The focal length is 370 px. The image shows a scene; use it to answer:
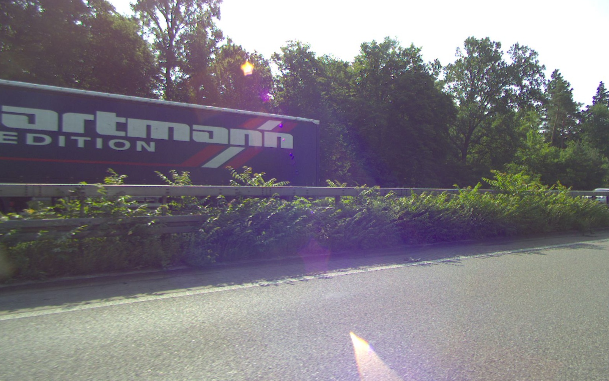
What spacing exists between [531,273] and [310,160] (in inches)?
420

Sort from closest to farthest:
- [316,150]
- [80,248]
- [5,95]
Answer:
1. [80,248]
2. [5,95]
3. [316,150]

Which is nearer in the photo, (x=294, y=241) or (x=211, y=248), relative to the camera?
(x=211, y=248)

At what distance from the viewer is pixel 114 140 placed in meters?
12.0

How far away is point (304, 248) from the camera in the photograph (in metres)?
7.33

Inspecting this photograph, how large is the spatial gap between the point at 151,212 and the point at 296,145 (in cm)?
941

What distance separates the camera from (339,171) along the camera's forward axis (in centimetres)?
1683

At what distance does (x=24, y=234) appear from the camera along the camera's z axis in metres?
5.51

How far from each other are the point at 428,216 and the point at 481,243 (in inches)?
58.9

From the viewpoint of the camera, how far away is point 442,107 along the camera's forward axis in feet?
149

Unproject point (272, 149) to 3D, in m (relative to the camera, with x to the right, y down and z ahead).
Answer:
(-1.29, -1.59, 15.10)

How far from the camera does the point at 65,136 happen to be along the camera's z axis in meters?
11.4

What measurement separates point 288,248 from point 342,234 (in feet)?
4.32

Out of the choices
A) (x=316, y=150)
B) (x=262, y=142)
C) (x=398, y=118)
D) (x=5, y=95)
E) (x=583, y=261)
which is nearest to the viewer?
(x=583, y=261)

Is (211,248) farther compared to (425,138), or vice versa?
(425,138)

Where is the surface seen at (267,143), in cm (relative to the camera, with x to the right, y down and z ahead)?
(-149, -184, 1498)

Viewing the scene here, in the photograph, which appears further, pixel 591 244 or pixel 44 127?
pixel 44 127

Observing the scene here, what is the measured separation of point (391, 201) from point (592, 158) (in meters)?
74.6

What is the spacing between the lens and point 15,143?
10.7 meters

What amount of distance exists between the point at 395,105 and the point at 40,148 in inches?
1600

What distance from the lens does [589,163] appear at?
6612 centimetres

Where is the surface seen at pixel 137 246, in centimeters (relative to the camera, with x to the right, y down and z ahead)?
(-265, 85, 593)

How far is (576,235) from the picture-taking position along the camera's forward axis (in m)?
11.2
